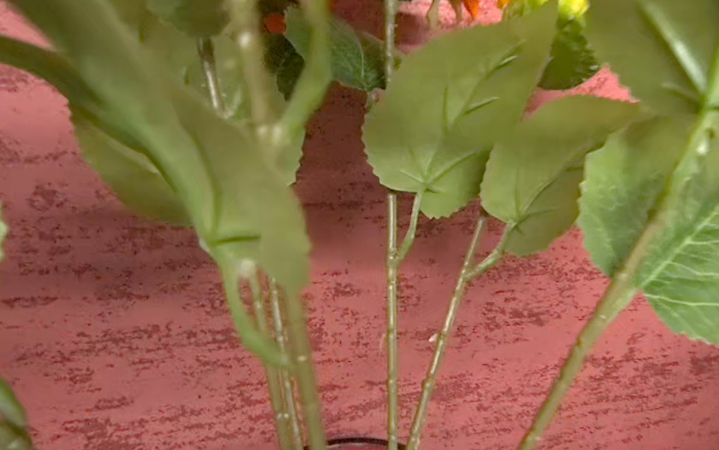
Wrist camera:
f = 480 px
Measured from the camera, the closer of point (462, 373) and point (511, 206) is point (511, 206).
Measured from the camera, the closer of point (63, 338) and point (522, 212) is point (522, 212).
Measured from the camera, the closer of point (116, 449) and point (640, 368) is point (116, 449).
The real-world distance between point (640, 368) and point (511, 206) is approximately 32.0 centimeters.
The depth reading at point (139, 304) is 32.8 centimeters.
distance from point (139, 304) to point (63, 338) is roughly 4.6 centimeters
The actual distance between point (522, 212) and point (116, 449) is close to 31.5 centimeters.
